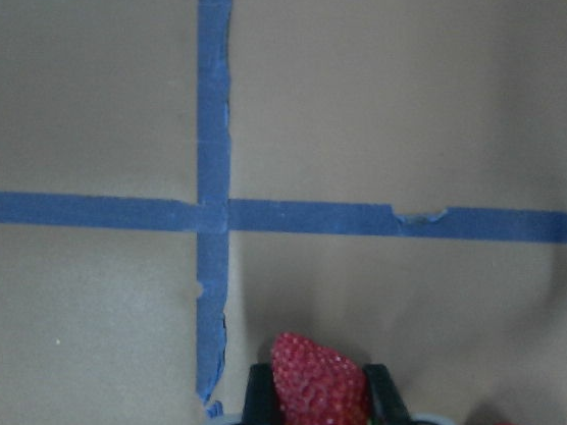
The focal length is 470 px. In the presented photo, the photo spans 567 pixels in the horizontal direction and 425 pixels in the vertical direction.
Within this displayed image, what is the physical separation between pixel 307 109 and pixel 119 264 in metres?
0.075

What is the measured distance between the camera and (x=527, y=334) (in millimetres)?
151

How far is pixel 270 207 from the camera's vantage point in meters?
0.144

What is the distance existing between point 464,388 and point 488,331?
0.070ft

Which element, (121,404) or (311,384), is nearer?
(311,384)

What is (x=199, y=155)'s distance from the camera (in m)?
0.141

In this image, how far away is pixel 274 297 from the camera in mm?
150

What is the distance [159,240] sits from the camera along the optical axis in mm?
146

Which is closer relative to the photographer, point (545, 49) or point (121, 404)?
point (545, 49)

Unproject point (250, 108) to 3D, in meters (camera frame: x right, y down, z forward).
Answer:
(-0.010, -0.030, 0.139)

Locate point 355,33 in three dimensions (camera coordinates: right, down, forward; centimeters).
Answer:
(2.0, -5.1, 13.5)

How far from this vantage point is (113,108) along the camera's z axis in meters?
0.139

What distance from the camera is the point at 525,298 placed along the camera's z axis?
149 mm

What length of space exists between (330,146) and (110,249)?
75mm

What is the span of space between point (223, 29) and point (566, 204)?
11.4cm

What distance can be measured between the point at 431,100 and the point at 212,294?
0.088 m

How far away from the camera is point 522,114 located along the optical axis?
138 mm

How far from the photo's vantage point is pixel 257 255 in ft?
0.482

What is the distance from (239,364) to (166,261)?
41 millimetres

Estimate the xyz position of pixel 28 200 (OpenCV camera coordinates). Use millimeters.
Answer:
(-78, -4, 145)
